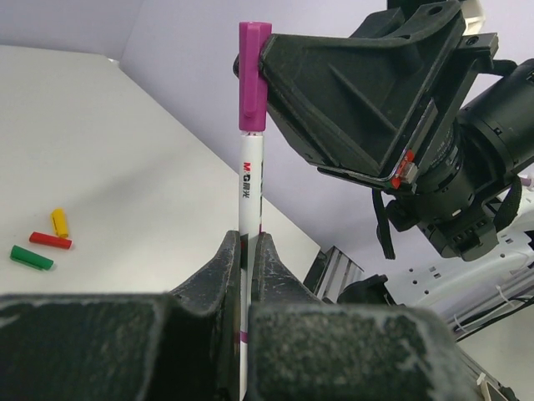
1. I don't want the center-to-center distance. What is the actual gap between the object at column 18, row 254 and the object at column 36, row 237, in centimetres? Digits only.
1.8
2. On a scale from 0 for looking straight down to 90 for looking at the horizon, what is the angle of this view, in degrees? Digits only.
62
